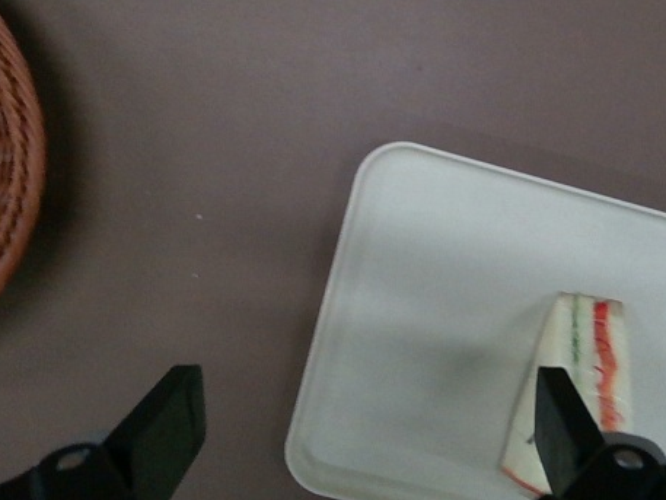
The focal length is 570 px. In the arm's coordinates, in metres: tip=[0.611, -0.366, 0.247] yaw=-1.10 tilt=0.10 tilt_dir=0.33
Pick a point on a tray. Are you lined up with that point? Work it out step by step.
Tray: at (459, 250)
Where the gripper would land: (392, 244)
Gap right in the image ≈ 0.048 m
Gap up in the image ≈ -0.004 m
Image right, in the arm's axes = (cos(yaw), sin(yaw)) = (cos(-1.10), sin(-1.10)) = (0.454, -0.891)
Image up, in the arm's axes = (-sin(yaw), cos(yaw)) = (0.891, 0.454)
Move = gap right · image right + gap up · image up = 0.048 · (0.454, -0.891) + (-0.004) · (0.891, 0.454) = (0.018, -0.045) m
Goal = tip + move = (0.611, -0.366) + (0.018, -0.045) = (0.629, -0.411) m
Distance to move = √(0.018² + (-0.045)²) = 0.048 m
Lined up (within 0.02 m)? 0.048 ≥ 0.02, so no
